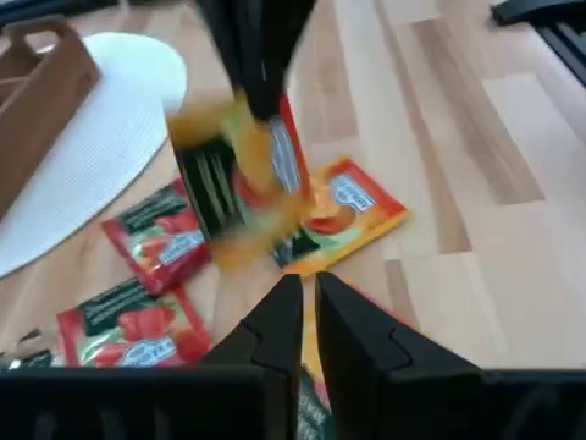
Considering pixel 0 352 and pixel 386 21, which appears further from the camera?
pixel 386 21

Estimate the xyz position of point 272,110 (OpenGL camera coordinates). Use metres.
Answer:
(-0.010, 0.052, -0.189)

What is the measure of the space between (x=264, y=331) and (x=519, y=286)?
175mm

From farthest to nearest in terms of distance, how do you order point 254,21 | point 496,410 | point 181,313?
point 181,313
point 254,21
point 496,410

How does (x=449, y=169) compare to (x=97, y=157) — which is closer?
(x=449, y=169)

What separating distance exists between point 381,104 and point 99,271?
23.0 cm

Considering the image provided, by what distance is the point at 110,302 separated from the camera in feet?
0.743

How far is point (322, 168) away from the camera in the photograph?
26.9 cm

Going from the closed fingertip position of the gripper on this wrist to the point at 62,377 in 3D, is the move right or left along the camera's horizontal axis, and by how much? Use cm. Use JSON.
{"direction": "left", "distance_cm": 2.5}

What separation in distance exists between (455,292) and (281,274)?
0.091 m

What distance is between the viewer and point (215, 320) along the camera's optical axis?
211 millimetres

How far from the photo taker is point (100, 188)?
0.964 ft

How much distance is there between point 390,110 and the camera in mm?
293

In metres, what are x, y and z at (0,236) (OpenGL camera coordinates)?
(-0.217, -0.012, -0.280)

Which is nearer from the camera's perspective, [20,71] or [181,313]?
[181,313]

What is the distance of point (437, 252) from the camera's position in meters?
0.219

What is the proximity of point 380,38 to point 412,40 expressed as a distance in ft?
0.090

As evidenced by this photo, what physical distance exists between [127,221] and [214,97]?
14.1 centimetres

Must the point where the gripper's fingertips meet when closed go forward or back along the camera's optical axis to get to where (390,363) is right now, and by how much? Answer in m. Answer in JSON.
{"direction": "back", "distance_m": 0.049}

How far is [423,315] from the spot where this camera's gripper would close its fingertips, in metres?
0.109

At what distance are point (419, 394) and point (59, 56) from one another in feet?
1.377

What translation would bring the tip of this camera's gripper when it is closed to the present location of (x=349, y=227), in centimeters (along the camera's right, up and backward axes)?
(2.8, 1.5, -12.6)

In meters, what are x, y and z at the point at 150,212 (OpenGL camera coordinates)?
(-0.096, 0.005, -0.262)

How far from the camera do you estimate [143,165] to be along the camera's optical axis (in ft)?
0.986

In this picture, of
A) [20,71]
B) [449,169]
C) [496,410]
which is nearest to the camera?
[496,410]

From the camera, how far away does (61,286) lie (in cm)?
24.4

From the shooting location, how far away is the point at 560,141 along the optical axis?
0.252 meters
